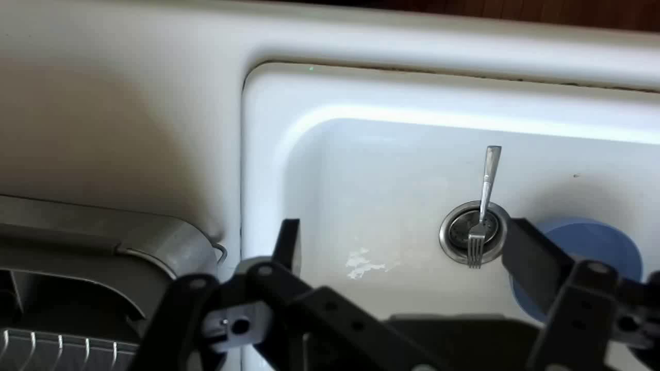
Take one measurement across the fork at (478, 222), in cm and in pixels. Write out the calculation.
True size ≈ 19.7 cm
Edge pixels: (471, 267), (492, 146)
Size in pixels = √((492 − 471)² + (267 − 146)²) = 123 px
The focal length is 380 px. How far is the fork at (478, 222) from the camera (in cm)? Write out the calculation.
Depth = focal length × true size ÷ size in pixels = 380 × 19.7 ÷ 123 = 60.9 cm
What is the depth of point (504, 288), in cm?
61.5
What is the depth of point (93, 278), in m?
0.25
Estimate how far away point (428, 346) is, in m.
0.08
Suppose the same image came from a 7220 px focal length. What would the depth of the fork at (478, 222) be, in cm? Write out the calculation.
Depth = focal length × true size ÷ size in pixels = 7220 × 19.7 ÷ 123 = 1156.4 cm
